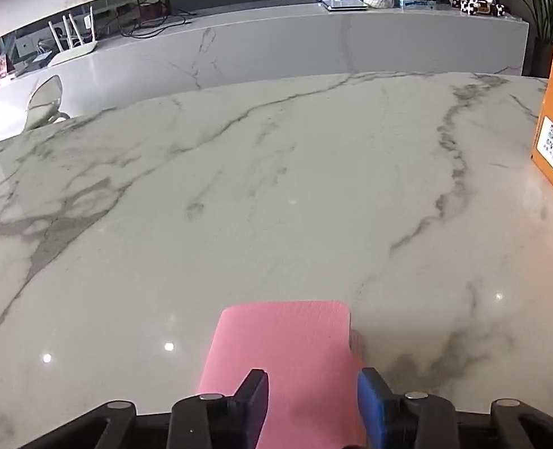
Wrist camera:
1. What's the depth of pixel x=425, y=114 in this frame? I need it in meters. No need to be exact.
0.41 meters.
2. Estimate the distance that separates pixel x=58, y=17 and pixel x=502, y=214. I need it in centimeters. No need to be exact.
184 centimeters.
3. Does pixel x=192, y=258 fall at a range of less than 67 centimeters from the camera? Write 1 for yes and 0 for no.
1
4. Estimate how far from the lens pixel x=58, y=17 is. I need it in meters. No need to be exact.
1.46 meters.
